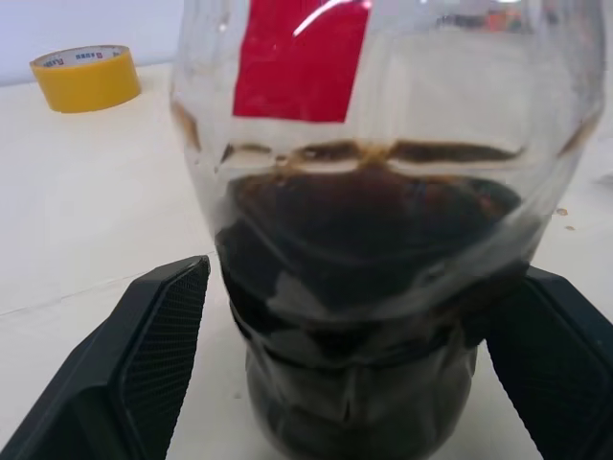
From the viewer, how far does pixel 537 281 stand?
7.3 centimetres

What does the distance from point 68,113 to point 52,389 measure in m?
0.369

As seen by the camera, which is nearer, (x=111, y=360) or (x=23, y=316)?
(x=111, y=360)

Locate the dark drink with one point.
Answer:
(374, 260)

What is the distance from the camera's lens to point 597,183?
0.588 feet

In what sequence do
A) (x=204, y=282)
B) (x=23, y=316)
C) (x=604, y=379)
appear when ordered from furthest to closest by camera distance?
1. (x=23, y=316)
2. (x=204, y=282)
3. (x=604, y=379)

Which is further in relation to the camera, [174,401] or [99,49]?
[99,49]

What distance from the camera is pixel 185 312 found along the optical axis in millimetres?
82

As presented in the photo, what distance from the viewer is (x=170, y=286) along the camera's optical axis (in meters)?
0.076

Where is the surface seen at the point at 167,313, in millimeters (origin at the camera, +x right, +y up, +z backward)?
(-27, -16, -73)

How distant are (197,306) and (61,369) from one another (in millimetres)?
33

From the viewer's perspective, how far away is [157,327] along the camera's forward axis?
69 mm

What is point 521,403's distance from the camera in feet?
0.243

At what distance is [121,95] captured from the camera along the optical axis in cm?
35.5

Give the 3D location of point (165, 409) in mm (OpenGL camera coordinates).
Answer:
(-26, -33, -70)

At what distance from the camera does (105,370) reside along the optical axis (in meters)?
0.058

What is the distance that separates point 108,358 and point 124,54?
373mm
